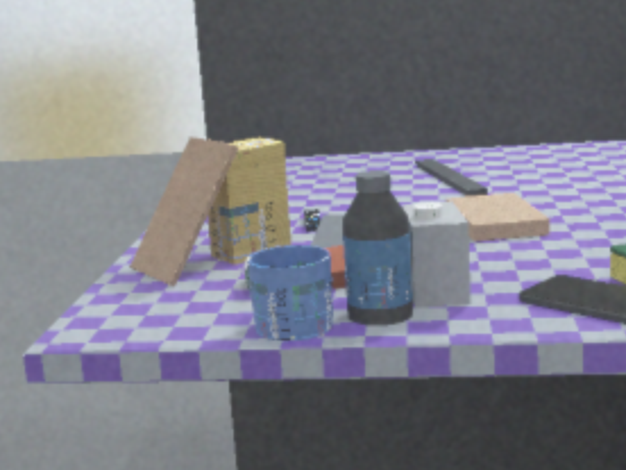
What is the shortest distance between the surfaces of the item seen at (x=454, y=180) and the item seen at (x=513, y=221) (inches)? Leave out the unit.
3.0
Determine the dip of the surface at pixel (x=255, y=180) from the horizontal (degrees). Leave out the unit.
90
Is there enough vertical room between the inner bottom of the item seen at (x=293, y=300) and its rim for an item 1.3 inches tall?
yes
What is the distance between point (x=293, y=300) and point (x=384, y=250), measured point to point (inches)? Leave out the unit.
3.5
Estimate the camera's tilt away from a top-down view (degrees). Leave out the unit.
75
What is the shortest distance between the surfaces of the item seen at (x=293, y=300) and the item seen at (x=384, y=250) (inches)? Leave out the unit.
0.6
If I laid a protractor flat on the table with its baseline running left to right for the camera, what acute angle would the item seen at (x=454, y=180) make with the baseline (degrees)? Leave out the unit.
79
